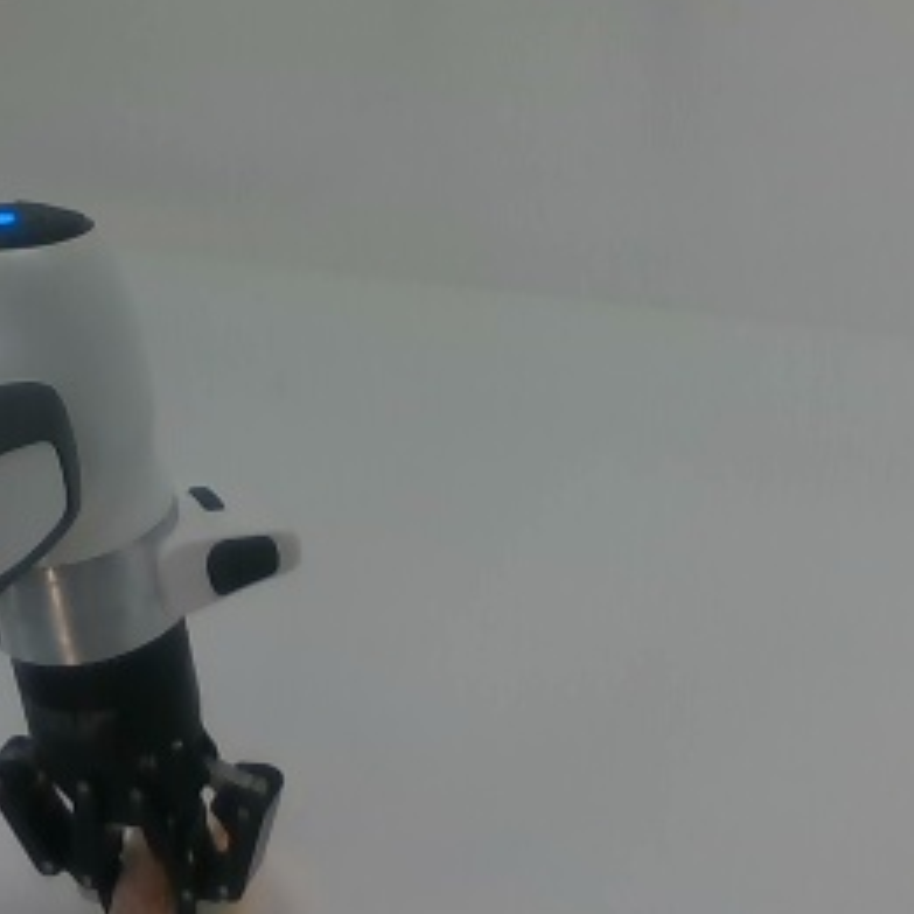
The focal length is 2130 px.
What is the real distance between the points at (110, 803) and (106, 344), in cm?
22.7
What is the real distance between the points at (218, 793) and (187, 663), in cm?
5.8
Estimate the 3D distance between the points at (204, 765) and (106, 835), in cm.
6.7
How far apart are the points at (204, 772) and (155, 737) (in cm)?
3.3
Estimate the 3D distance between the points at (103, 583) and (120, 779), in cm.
11.9
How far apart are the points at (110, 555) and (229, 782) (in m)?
0.130
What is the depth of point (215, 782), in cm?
89.3
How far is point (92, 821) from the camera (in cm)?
91.4
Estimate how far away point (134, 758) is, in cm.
86.9
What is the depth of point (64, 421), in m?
0.790
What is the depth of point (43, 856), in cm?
94.3
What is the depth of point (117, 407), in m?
0.807
